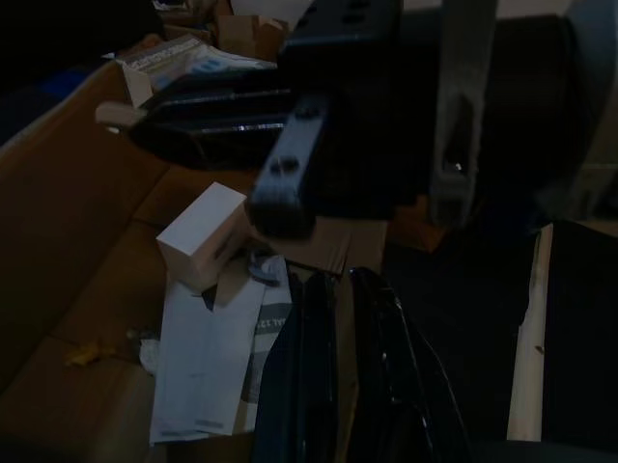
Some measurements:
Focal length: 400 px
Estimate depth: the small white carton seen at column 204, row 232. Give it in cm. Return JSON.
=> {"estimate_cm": 39.6}
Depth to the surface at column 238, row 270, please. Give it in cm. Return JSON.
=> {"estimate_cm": 44.8}
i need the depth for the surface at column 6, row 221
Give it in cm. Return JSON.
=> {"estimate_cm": 30.3}
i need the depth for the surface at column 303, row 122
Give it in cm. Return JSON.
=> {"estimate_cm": 9.6}
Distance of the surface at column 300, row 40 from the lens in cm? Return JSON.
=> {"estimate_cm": 10.4}
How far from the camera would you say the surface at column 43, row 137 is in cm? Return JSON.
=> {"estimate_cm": 32.3}
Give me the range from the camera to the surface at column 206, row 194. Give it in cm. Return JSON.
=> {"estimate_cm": 42.5}
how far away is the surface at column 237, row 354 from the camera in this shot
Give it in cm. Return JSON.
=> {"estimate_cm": 38.3}
